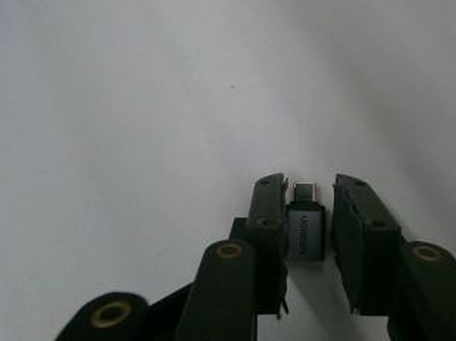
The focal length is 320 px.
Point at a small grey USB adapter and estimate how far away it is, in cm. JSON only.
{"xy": [305, 209], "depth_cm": 8.9}
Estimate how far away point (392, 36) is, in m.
0.131
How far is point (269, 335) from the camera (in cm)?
10.5
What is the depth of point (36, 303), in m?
0.114
